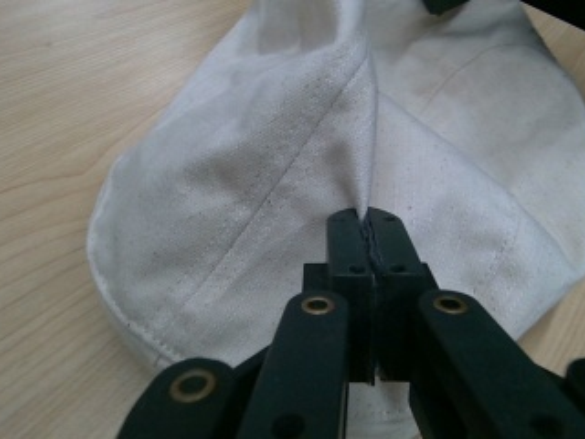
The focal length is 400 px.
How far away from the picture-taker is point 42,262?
15.5cm

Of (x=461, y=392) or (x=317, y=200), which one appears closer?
(x=461, y=392)

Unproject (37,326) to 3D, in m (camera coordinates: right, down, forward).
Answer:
(-0.087, 0.037, 0.141)

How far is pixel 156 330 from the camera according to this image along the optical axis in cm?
11.2

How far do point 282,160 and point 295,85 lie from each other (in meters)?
0.023

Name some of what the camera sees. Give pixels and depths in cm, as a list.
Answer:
- cap (280, 165): 11.8 cm

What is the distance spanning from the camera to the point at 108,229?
0.468 feet

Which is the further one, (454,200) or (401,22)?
(401,22)

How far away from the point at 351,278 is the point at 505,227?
82mm

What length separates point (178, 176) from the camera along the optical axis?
125 mm

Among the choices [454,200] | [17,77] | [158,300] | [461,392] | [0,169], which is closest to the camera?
[461,392]

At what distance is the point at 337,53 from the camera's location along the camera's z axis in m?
0.121

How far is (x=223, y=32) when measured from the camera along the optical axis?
25.1cm

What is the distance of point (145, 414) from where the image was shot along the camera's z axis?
0.177 ft

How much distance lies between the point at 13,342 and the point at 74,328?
0.018 meters

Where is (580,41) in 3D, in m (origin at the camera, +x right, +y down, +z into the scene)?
(0.221, -0.137, 0.288)

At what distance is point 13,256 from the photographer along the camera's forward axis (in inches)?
6.13
